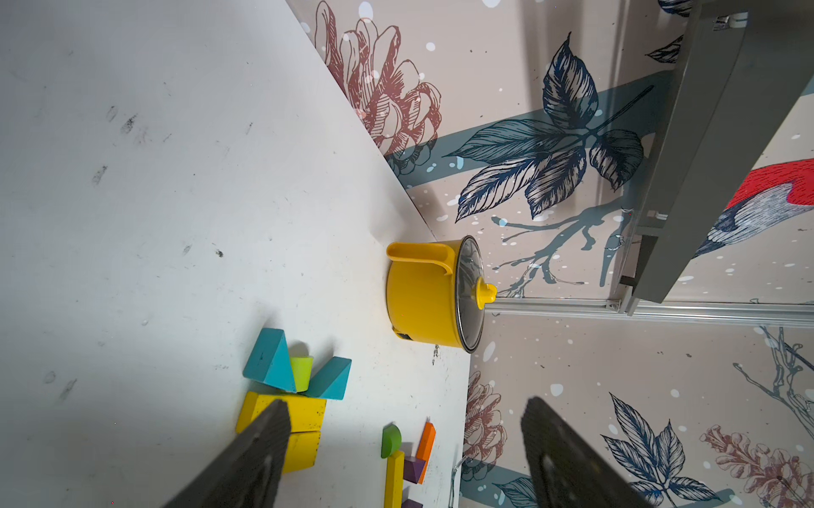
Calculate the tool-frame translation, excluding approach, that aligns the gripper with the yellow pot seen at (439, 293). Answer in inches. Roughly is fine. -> right: 2 inches / down: 6 inches
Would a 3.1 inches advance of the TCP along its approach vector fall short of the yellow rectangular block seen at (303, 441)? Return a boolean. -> true
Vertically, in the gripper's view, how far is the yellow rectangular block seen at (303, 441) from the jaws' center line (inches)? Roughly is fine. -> down: 8 inches
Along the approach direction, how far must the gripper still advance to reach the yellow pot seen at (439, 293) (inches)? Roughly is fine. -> ~11 inches
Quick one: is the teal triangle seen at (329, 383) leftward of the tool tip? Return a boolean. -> true
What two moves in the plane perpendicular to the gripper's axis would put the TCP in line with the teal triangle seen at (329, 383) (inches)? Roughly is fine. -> left: 3 inches / down: 7 inches
